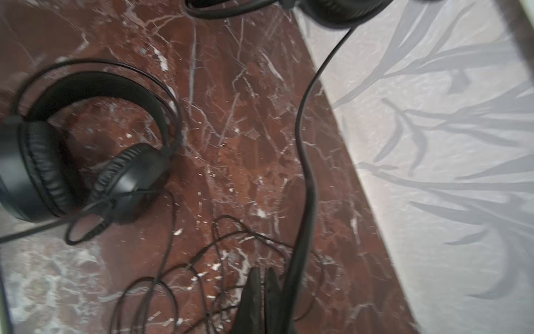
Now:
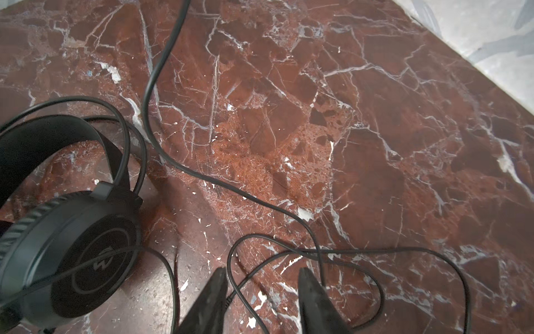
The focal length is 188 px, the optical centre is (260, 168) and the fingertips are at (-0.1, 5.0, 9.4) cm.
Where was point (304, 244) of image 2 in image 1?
[256, 230]
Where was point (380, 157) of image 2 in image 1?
[305, 197]
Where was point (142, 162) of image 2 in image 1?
[177, 140]
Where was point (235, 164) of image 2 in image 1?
[230, 167]
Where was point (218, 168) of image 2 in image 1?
[219, 165]
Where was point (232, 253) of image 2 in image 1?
[214, 222]
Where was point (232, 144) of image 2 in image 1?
[232, 154]
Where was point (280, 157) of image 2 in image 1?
[257, 175]
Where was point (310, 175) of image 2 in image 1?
[270, 192]
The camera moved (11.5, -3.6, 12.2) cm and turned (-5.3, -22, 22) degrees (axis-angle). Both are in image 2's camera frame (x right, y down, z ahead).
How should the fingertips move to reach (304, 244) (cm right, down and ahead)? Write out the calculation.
Match in image 1: (256, 230)
Lens distortion: small
Corrected for the turn = (256, 230) rotated by (5.3, 22, -22) degrees = (351, 199)
Shift in x = 351 - 304 = 47 px
Pixels from centre = 351 - 260 = 91 px
Depth = (focal length * move right - pixels from centre * move ahead) / shift = (188 * 11.5 - 91 * 12.2) / 47 = (2162 - 1110.2) / 47 = 1051.8 / 47 = 22.4 cm
Right of the camera ~ 5.3 cm
Down from the camera ~ 8.5 cm
Offset = (right, down, depth) - fingertips = (5.3, 8.5, 22.4) - (-0.1, 5.0, 9.4) = (5.4, 3.5, 13.0) cm
Between the fingers? no
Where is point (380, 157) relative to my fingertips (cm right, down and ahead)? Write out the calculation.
Match in image 1: (305, 197)
Lens distortion: small
Corrected for the turn = (305, 197) rotated by (5.3, 22, -22) degrees = (398, 145)
Shift in x = 398 - 380 = 18 px
Pixels from centre = 398 - 260 = 138 px
Depth = (focal length * move right - pixels from centre * move ahead) / shift = (188 * 11.5 - 138 * 12.2) / 18 = (2162 - 1683.6) / 18 = 478.4 / 18 = 26.6 cm
Right of the camera ~ 17.0 cm
Down from the camera ~ -1.4 cm
Offset = (right, down, depth) - fingertips = (17.0, -1.4, 26.6) - (-0.1, 5.0, 9.4) = (17.1, -6.4, 17.2) cm
Between the fingers? no
